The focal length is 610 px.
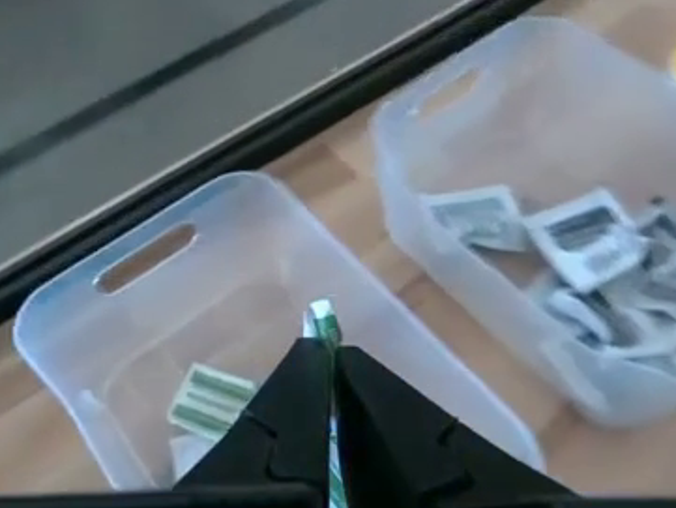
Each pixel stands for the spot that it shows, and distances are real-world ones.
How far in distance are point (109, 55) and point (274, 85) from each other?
0.547 meters

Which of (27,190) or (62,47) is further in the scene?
(62,47)

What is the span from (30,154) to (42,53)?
432 millimetres

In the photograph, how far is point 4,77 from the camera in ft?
5.879

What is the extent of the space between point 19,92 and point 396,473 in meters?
2.014

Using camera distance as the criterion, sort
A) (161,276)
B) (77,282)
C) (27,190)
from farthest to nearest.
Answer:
(27,190)
(161,276)
(77,282)

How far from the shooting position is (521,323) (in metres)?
0.308

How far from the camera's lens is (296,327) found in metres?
0.338

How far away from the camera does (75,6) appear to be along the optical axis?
1.970 meters

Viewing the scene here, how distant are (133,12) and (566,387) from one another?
202.0 centimetres

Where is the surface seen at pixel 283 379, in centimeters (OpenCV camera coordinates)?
(-0.8, 1.9, 9.0)

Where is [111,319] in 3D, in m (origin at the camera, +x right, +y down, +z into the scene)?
(-0.132, 0.038, 0.341)

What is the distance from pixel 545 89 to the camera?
39.3 cm

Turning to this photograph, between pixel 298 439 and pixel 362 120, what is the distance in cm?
37.2

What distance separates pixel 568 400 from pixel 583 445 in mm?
22

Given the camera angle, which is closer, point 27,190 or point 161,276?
point 161,276

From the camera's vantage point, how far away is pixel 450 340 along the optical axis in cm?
33.4

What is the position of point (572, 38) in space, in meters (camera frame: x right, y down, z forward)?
(0.127, -0.118, 0.347)

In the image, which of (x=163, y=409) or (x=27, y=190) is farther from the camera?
(x=27, y=190)

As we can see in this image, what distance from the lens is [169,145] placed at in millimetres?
1639

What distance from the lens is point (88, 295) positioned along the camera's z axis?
0.924 feet

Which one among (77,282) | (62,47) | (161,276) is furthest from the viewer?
(62,47)

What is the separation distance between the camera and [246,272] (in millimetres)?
358
